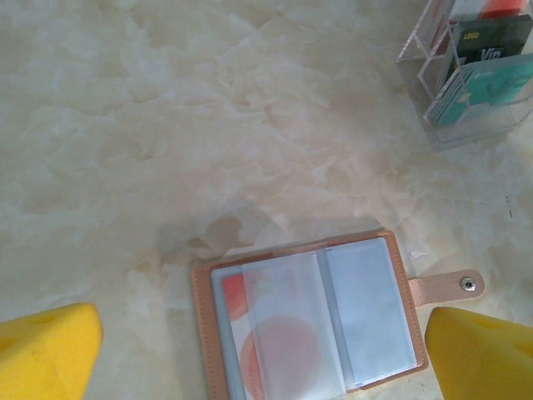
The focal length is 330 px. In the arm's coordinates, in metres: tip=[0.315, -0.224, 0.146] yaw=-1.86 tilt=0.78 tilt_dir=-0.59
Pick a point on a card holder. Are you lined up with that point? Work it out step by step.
Card holder: at (204, 334)
Going straight down, the gripper lands at: (208, 308)
Gap right in the image ~ -0.002 m
Gap up in the image ~ -0.015 m
Image right, in the arm's axes = (cos(yaw), sin(yaw)) = (cos(-1.86), sin(-1.86)) = (-0.285, -0.958)
Image up, in the arm's axes = (-sin(yaw), cos(yaw)) = (0.958, -0.285)
Move = gap right * image right + gap up * image up = -0.002 * (-0.285, -0.958) + (-0.015) * (0.958, -0.285) = (-0.014, 0.006) m
New position = tip + move = (0.315, -0.224) + (-0.014, 0.006) = (0.301, -0.218) m
Length of the move = sqrt((-0.014)**2 + 0.006**2) = 0.015 m
Lined up (within 0.02 m)? 0.015 < 0.02, so yes
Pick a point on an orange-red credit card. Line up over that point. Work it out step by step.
Orange-red credit card: at (279, 354)
Going straight down, the gripper lands at: (208, 308)
Gap right in the image ~ 0.046 m
Gap up in the image ~ -0.028 m
Image right, in the arm's axes = (cos(yaw), sin(yaw)) = (cos(-1.86), sin(-1.86)) = (-0.285, -0.958)
Image up, in the arm's axes = (-sin(yaw), cos(yaw)) = (0.958, -0.285)
Move = gap right * image right + gap up * image up = 0.046 * (-0.285, -0.958) + (-0.028) * (0.958, -0.285) = (-0.040, -0.036) m
New position = tip + move = (0.315, -0.224) + (-0.040, -0.036) = (0.275, -0.260) m
Length of the move = sqrt((-0.040)**2 + (-0.036)**2) = 0.054 m
Lined up before moving (within 0.02 m)? 0.054 >= 0.02, so no
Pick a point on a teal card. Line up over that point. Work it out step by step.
Teal card: at (483, 92)
Going straight down, the gripper lands at: (208, 308)
Gap right in the image ~ 0.220 m
Gap up in the image ~ 0.176 m
Image right, in the arm's axes = (cos(yaw), sin(yaw)) = (cos(-1.86), sin(-1.86)) = (-0.285, -0.958)
Image up, in the arm's axes = (-sin(yaw), cos(yaw)) = (0.958, -0.285)
Move = gap right * image right + gap up * image up = 0.220 * (-0.285, -0.958) + 0.176 * (0.958, -0.285) = (0.106, -0.261) m
New position = tip + move = (0.315, -0.224) + (0.106, -0.261) = (0.421, -0.485) m
Length of the move = sqrt(0.106**2 + (-0.261)**2) = 0.282 m
Lined up before moving (within 0.02 m)? 0.282 >= 0.02, so no
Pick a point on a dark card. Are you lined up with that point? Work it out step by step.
Dark card: at (490, 42)
Going straight down, the gripper lands at: (208, 308)
Gap right in the image ~ 0.216 m
Gap up in the image ~ 0.213 m
Image right, in the arm's axes = (cos(yaw), sin(yaw)) = (cos(-1.86), sin(-1.86)) = (-0.285, -0.958)
Image up, in the arm's axes = (-sin(yaw), cos(yaw)) = (0.958, -0.285)
Move = gap right * image right + gap up * image up = 0.216 * (-0.285, -0.958) + 0.213 * (0.958, -0.285) = (0.142, -0.268) m
New position = tip + move = (0.315, -0.224) + (0.142, -0.268) = (0.457, -0.492) m
Length of the move = sqrt(0.142**2 + (-0.268)**2) = 0.303 m
Lined up (within 0.02 m)? 0.303 >= 0.02, so no
